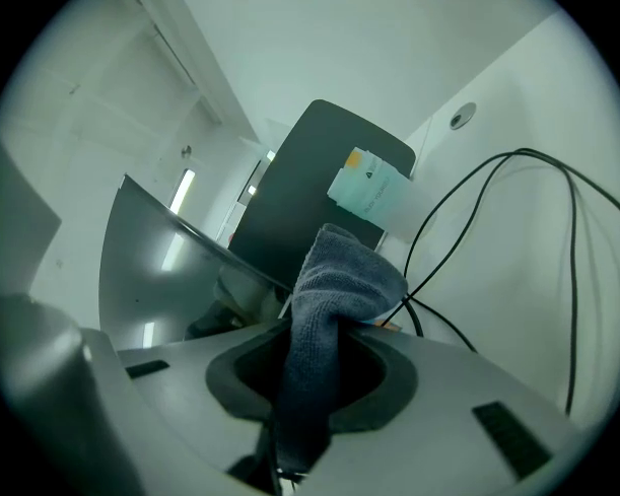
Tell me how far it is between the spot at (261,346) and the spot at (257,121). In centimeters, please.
265.9
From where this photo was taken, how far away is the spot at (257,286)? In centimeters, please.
12.1
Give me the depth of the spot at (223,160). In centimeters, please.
251.7
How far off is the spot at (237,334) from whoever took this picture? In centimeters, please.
7.6
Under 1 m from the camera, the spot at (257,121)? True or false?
false
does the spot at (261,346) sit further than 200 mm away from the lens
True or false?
false
